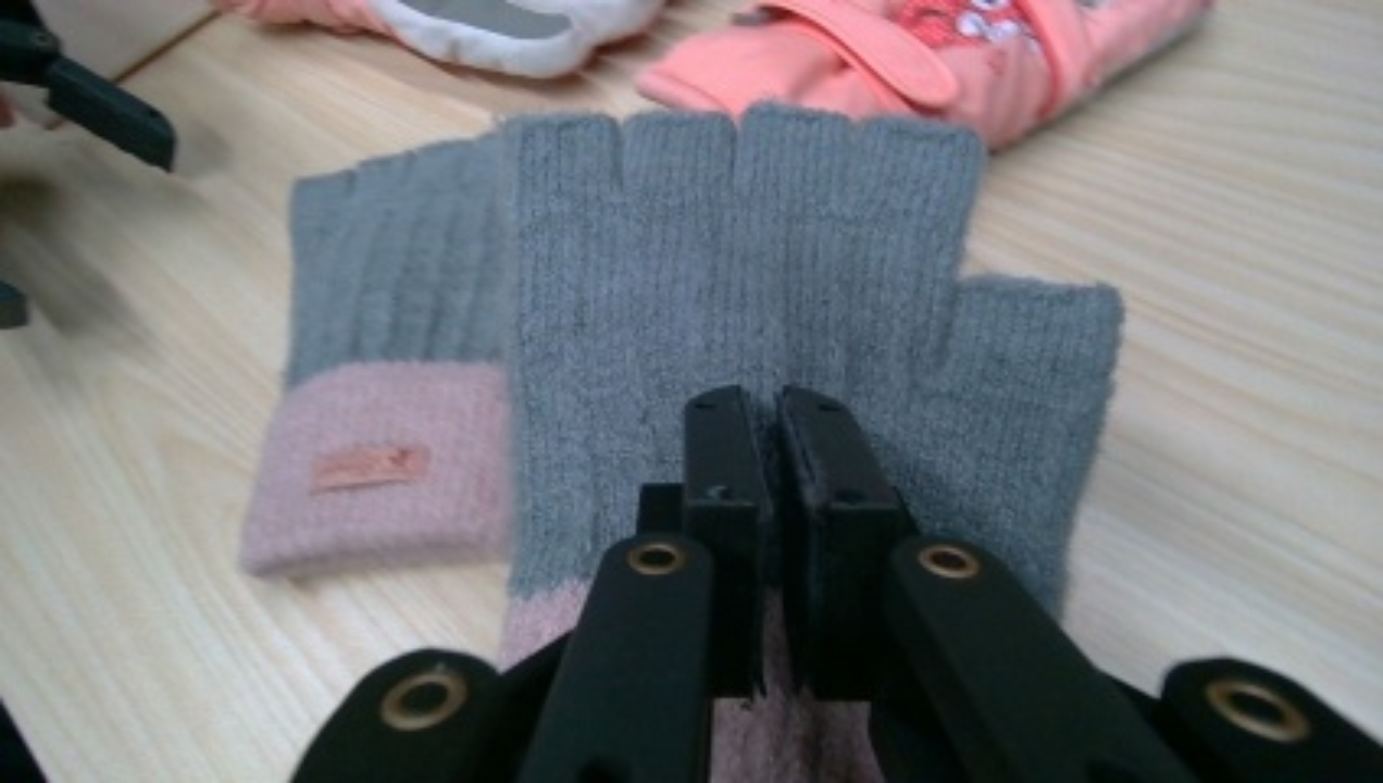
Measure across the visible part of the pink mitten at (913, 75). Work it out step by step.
True size ≈ 14.8 cm
Opposite edges: (640, 75), (1117, 75)
Apparent size = 1117 - 640 = 477 px
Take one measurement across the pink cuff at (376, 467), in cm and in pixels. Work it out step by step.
True size ≈ 5.6 cm
Opposite edges: (376, 363), (376, 562)
Apparent size = 562 - 363 = 199 px
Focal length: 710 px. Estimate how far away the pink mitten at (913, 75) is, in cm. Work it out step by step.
Depth = focal length * true size / apparent size = 710 * 14.8 / 477 = 22.0 cm
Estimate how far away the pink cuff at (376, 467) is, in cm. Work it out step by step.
Depth = focal length * true size / apparent size = 710 * 5.6 / 199 = 20.0 cm
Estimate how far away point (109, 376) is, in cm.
24.0
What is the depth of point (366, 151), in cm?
27.4
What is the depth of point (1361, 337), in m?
0.18
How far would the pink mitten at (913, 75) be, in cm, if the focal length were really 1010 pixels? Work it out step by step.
Depth = focal length * true size / apparent size = 1010 * 14.8 / 477 = 31.3 cm
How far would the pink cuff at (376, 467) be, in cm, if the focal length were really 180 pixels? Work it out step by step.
Depth = focal length * true size / apparent size = 180 * 5.6 / 199 = 5.1 cm
